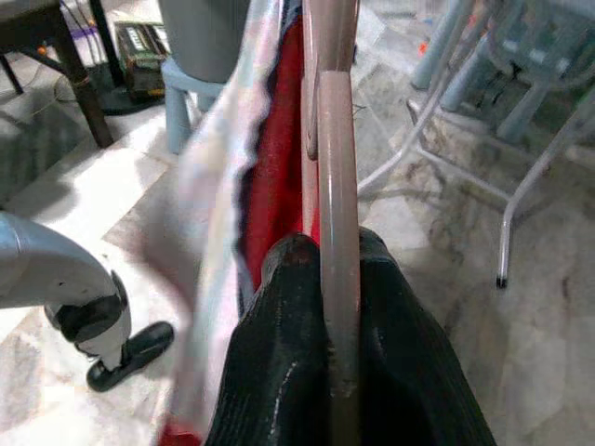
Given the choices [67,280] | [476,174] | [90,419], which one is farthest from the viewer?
[476,174]

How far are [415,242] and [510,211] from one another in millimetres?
268

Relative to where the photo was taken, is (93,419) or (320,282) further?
(93,419)

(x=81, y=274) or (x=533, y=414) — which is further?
(x=533, y=414)

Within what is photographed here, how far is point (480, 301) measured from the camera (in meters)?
0.985

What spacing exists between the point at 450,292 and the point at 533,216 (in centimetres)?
42.8

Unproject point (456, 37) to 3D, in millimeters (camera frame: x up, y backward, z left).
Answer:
(417, -860, -363)

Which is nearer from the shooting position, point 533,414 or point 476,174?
point 533,414

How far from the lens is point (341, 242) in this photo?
0.063m

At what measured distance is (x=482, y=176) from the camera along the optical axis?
123.9 cm

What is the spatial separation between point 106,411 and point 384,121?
3.794ft

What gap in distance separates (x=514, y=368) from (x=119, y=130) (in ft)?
4.218

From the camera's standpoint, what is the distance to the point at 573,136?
922 mm

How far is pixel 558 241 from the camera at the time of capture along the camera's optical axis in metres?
1.125

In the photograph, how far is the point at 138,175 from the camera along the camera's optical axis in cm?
109.5

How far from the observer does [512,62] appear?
0.935 meters

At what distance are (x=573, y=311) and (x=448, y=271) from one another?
1.119 feet

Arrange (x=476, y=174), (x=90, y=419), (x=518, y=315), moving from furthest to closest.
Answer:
(x=476, y=174) > (x=518, y=315) > (x=90, y=419)

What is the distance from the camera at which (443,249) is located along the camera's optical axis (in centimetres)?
106.3

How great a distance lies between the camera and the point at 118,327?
534 millimetres

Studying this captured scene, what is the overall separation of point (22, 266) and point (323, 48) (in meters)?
0.377

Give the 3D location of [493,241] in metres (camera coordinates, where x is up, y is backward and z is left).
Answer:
(-0.063, -1.099, -0.572)

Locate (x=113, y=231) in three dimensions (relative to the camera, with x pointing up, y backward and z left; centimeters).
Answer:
(-3.3, -99.2, 48.5)
